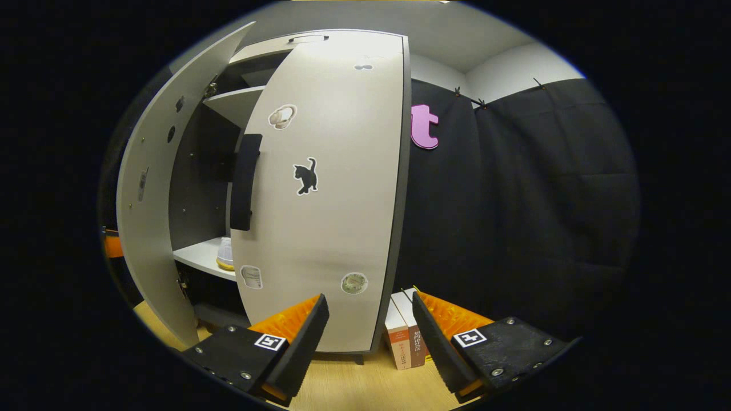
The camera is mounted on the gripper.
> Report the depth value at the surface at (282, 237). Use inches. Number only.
11.4
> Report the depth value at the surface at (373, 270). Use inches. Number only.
13.0
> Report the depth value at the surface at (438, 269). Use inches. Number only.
35.7
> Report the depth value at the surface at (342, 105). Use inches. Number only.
11.7
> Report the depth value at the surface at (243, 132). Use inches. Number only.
20.6
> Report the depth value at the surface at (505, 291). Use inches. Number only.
26.6
